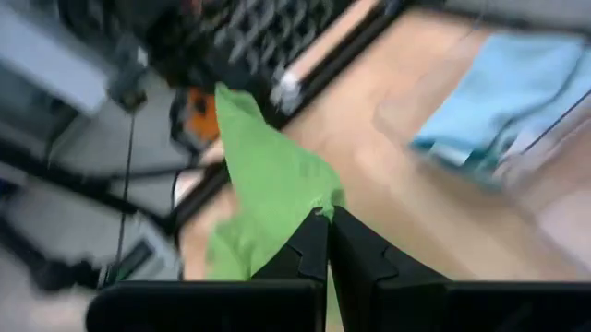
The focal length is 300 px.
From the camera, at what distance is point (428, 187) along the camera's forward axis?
1.342ft

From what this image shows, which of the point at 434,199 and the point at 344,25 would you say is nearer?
the point at 434,199

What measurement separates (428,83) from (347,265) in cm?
50.3

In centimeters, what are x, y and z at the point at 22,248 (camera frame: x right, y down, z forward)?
(-59.4, 17.4, 64.3)

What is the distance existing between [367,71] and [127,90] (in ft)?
1.512

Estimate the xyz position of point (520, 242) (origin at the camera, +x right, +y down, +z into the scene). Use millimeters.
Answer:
(240, 79, 316)

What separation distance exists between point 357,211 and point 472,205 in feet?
0.508

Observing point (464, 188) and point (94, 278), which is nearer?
point (464, 188)

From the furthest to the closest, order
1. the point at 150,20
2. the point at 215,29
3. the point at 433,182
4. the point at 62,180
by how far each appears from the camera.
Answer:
the point at 62,180 → the point at 433,182 → the point at 215,29 → the point at 150,20

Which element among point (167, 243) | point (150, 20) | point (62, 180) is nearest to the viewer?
point (150, 20)

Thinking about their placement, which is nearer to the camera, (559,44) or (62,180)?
(559,44)

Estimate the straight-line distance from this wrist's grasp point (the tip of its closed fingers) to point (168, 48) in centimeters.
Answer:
30.1

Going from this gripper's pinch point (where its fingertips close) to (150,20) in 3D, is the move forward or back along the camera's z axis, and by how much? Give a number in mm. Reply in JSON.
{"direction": "forward", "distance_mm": 194}

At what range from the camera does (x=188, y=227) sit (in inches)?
28.03

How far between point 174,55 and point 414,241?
36.4 centimetres

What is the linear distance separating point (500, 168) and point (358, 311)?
1.051 ft

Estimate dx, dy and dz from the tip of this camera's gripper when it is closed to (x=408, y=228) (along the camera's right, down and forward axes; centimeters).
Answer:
(13.9, 6.1, 28.7)

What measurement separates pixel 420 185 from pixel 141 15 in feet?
1.294

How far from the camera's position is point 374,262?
65 millimetres

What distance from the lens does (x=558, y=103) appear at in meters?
0.312

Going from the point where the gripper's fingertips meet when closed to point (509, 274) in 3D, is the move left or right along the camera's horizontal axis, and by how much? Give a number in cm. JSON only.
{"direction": "right", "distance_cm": 21.2}

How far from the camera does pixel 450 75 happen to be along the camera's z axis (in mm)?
484

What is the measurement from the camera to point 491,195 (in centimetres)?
35.5

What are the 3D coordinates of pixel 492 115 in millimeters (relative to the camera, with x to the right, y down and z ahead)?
(216, -58, 325)

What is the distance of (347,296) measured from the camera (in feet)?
0.260

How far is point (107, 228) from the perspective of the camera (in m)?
3.024

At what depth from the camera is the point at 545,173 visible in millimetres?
335
